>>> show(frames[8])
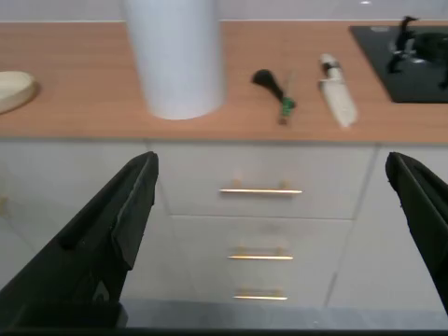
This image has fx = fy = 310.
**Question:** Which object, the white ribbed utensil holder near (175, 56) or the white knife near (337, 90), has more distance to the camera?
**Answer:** white knife

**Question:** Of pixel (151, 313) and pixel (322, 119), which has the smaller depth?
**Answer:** pixel (322, 119)

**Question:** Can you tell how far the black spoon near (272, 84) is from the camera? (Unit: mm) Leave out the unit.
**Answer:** 538

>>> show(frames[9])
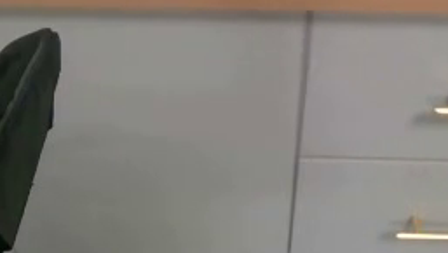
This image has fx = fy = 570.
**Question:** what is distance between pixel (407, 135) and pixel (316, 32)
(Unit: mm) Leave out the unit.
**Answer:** 173

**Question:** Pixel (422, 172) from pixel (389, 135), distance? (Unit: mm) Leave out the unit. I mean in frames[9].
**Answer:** 79

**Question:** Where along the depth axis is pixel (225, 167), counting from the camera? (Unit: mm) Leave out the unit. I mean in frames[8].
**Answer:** 538

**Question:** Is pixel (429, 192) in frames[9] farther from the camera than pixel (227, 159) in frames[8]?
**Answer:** yes

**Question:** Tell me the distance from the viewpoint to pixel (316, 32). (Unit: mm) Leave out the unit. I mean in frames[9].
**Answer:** 489

